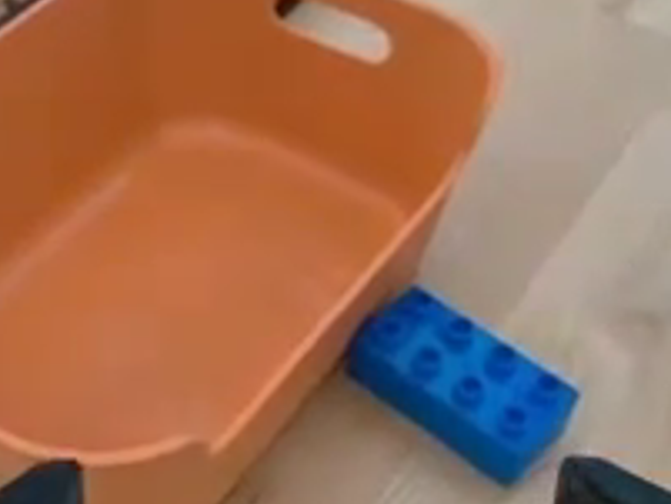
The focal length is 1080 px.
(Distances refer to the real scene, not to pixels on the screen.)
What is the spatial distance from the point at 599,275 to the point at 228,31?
15.9 cm

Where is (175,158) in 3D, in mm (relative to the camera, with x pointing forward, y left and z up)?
(418, 63, 36)

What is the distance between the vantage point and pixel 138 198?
15.88 inches

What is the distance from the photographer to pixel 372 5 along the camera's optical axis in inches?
14.54

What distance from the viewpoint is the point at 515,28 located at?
1.616ft

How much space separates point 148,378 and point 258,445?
5.5 centimetres

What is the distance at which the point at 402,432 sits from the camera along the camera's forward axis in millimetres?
341

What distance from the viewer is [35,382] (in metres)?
0.343

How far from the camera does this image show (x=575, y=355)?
36.6 cm

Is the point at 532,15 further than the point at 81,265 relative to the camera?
Yes

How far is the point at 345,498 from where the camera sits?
0.323 metres

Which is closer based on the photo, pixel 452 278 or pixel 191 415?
pixel 191 415

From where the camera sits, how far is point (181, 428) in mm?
334

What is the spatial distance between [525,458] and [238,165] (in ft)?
0.536

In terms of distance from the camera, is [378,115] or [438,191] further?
[378,115]

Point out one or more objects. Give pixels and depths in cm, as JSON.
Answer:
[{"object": "orange bin", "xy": [141, 255], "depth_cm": 38.5}, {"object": "blue block", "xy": [465, 378], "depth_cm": 33.0}]

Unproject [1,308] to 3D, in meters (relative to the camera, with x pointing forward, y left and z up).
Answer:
(0.363, 0.115, -0.020)

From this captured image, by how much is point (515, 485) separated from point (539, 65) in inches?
8.24
